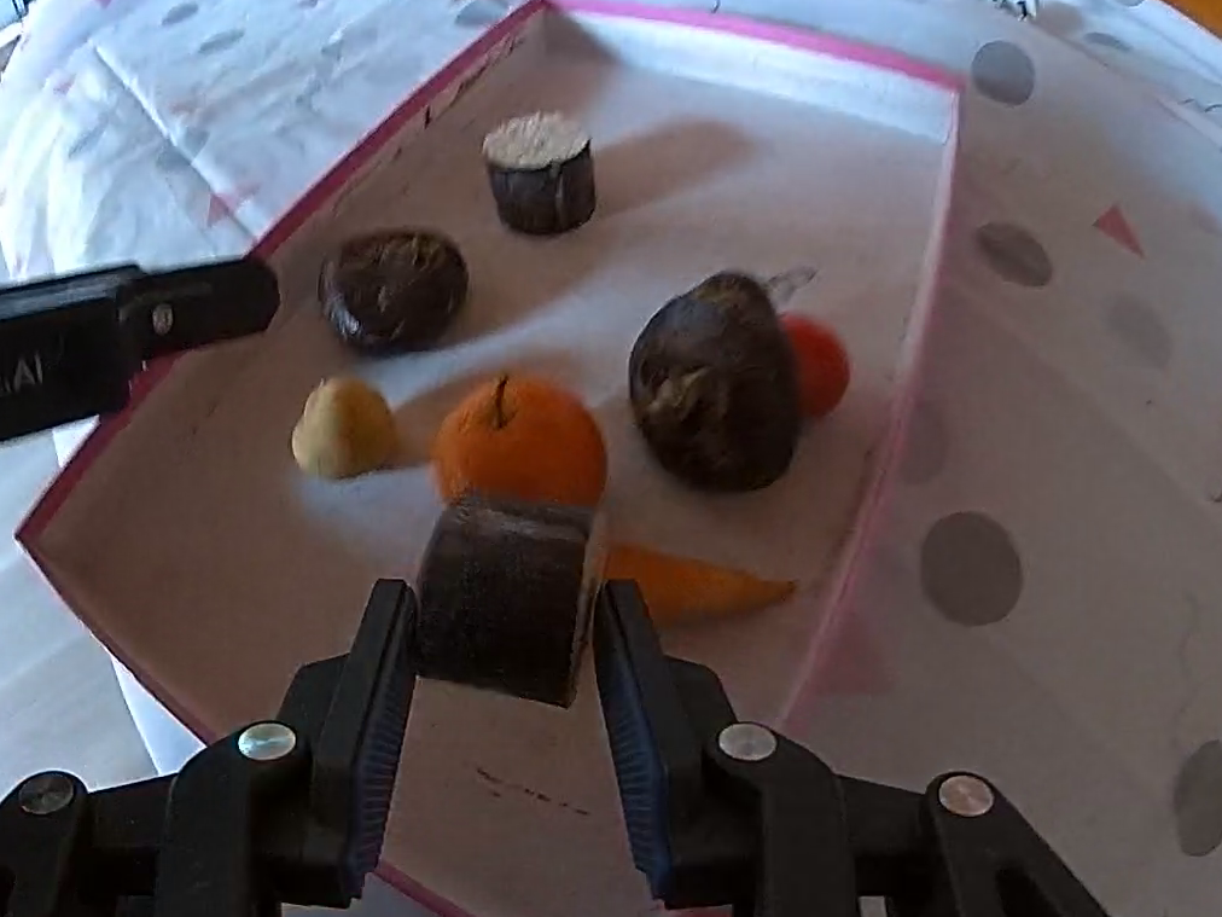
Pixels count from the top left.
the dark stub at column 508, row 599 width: 2.7cm
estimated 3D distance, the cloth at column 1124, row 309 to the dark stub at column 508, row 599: 23.2cm
